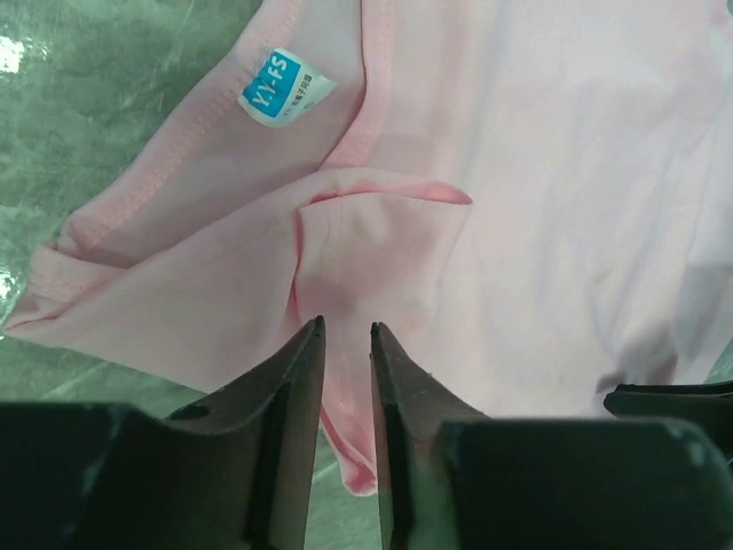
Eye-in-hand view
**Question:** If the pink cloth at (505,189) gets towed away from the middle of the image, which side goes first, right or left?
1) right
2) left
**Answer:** 1

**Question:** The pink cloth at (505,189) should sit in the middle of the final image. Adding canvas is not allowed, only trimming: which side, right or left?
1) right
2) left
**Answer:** 2

